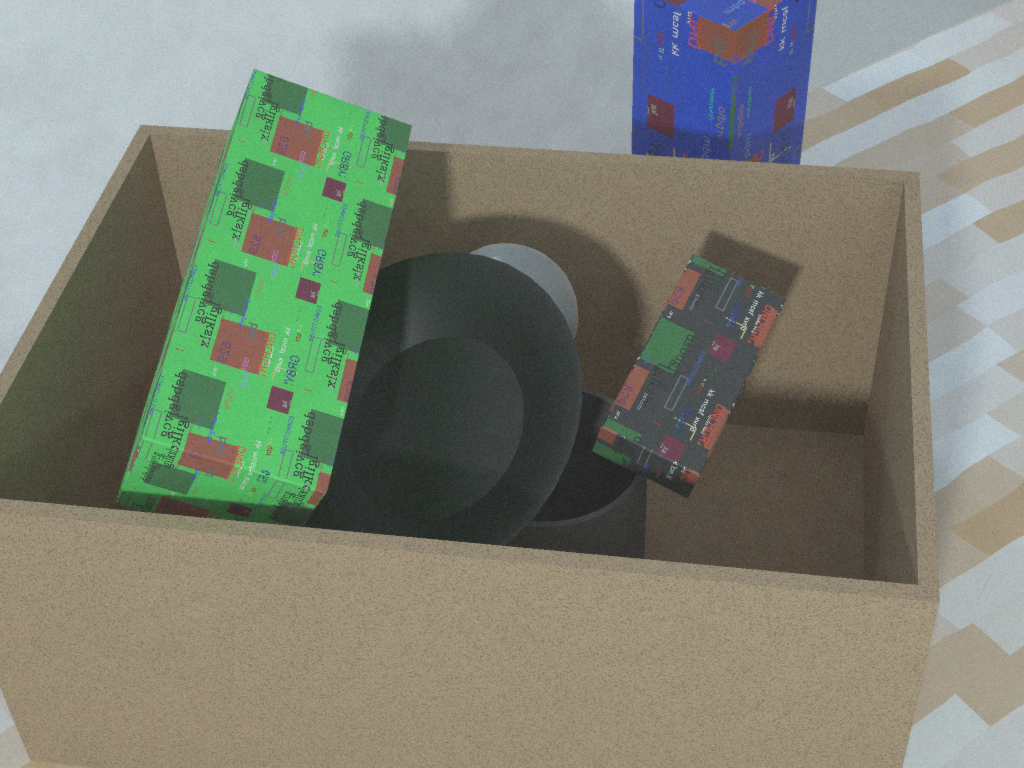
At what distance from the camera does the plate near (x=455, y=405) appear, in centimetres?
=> Roughly 70.6 cm.
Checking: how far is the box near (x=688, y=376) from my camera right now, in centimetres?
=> Roughly 70.5 cm.
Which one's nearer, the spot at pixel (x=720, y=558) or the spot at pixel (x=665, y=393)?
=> The spot at pixel (x=665, y=393).
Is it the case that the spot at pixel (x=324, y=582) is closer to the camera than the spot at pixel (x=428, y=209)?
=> Yes.
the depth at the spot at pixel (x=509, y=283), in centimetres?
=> Roughly 70.0 cm.
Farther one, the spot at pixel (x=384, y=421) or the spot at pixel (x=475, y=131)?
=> The spot at pixel (x=475, y=131).
